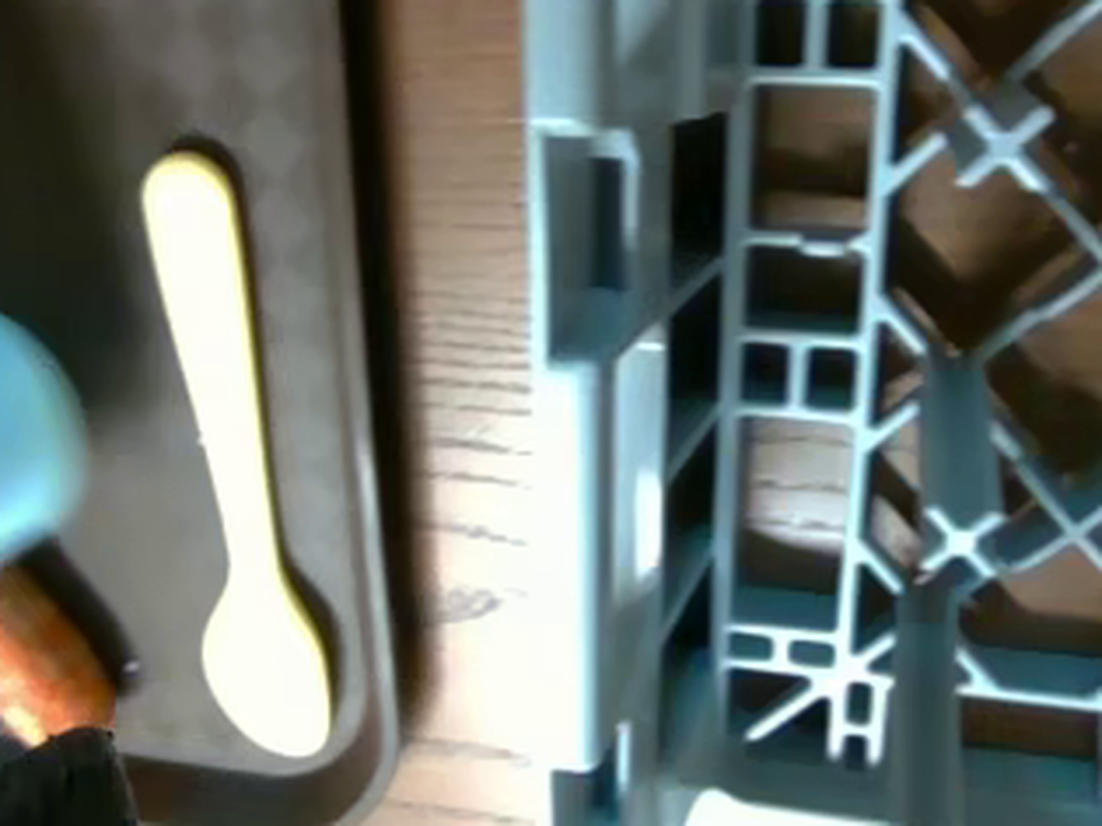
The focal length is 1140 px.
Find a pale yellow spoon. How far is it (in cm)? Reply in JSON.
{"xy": [204, 383], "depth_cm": 26.8}
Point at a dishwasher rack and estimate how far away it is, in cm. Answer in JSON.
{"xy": [645, 484], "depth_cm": 18.2}
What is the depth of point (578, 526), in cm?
15.8
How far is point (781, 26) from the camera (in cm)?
21.5
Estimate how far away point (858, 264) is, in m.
0.228
